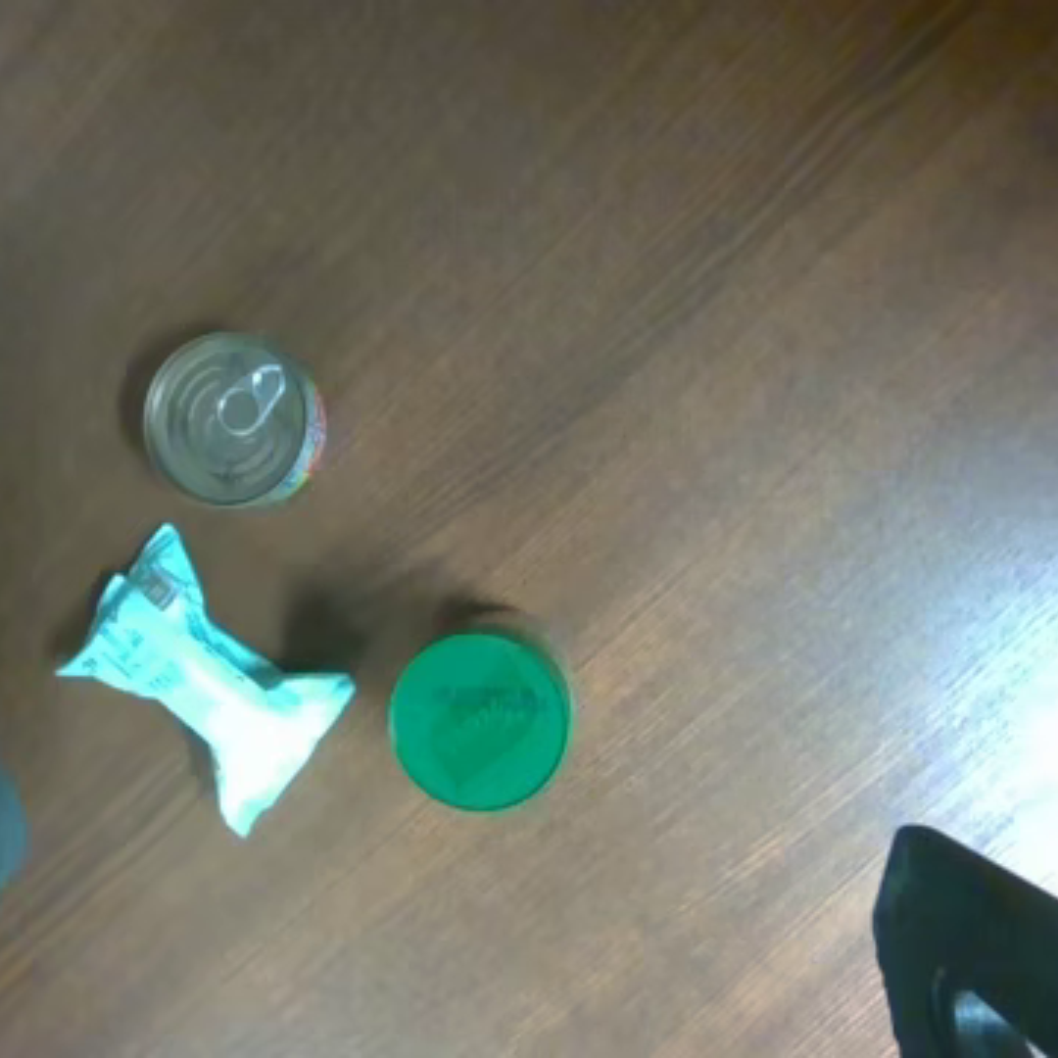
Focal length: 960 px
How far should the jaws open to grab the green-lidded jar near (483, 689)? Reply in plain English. It measures about 0.065m.
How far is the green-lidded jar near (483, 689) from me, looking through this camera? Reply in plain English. I'd estimate 0.346m.
